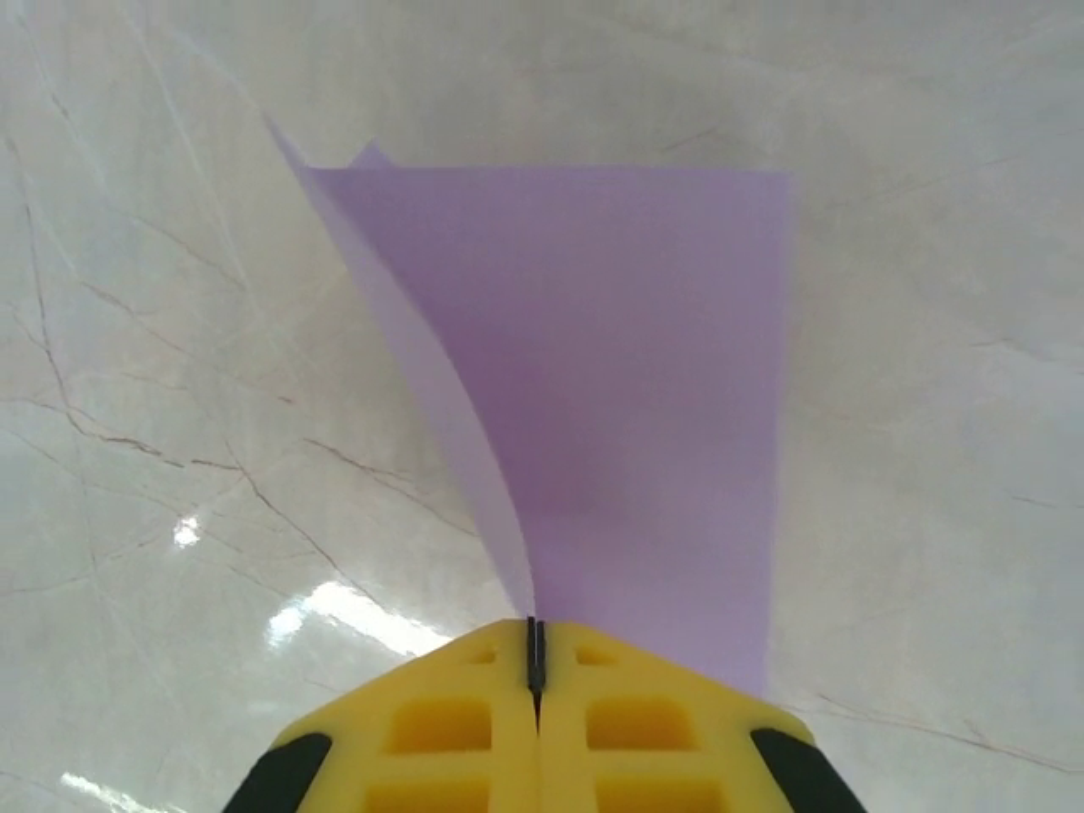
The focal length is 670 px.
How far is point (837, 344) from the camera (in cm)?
12.9
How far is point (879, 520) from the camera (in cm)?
13.4
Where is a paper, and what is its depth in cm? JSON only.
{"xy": [581, 317], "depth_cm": 12.9}
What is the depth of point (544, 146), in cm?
12.4
